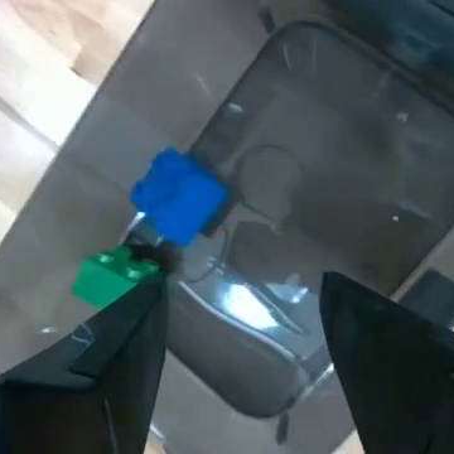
Query: Would someone who claims the small green cube @ column 111, row 273 lies right of the image centre be mistaken?
Result: Yes
Query: Going from the bottom of the image toward the top, which do you get to later: the blue block @ column 179, row 194 or the small green cube @ column 111, row 273?
Result: The blue block
Query: Which side of centre, left or right, is the only one the small green cube @ column 111, row 273 is present in?
Result: Left
